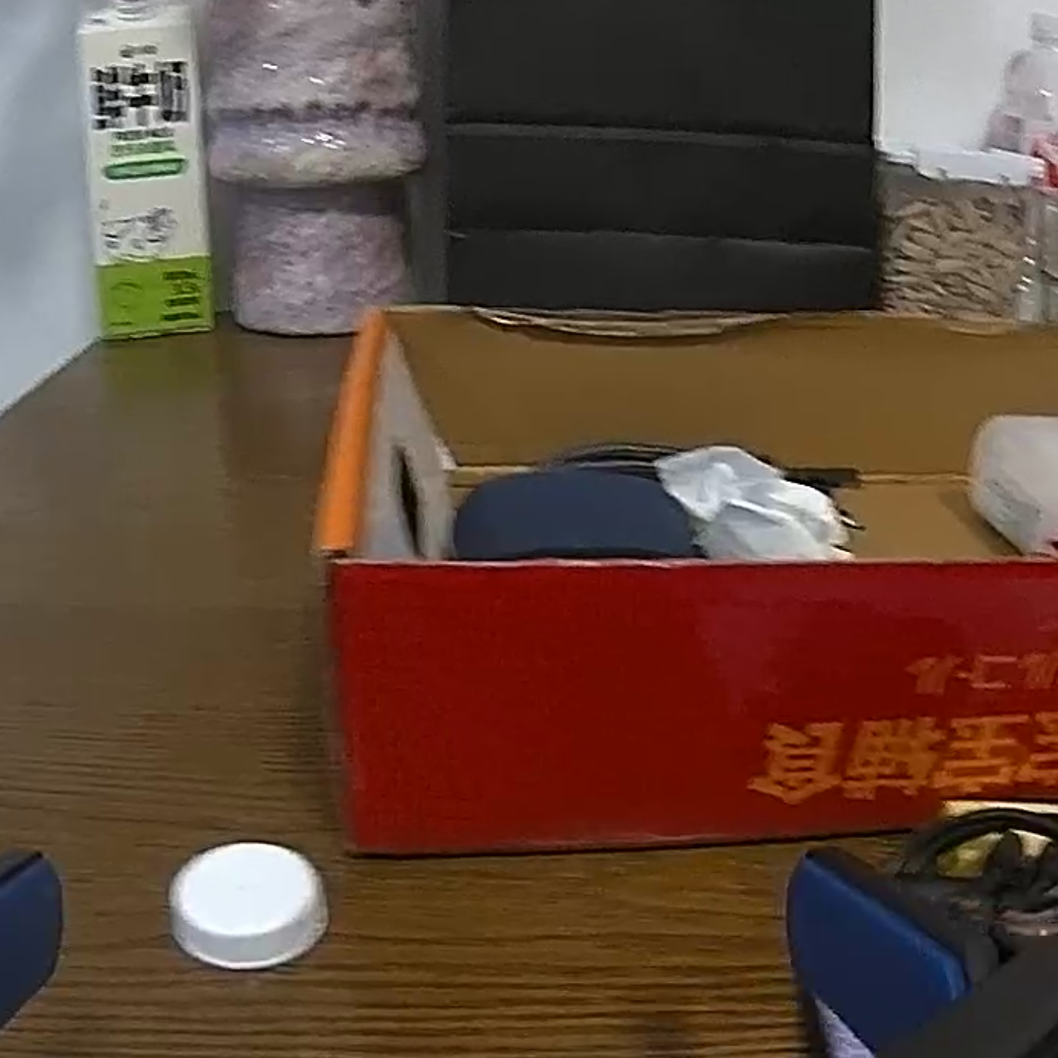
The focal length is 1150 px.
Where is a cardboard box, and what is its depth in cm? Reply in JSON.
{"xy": [508, 702], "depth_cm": 22.5}
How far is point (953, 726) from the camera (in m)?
0.228
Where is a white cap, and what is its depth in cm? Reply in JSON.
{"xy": [245, 902], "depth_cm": 22.1}
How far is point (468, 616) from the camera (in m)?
0.215
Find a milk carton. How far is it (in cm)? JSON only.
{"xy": [133, 26], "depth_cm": 62.6}
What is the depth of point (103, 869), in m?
0.246
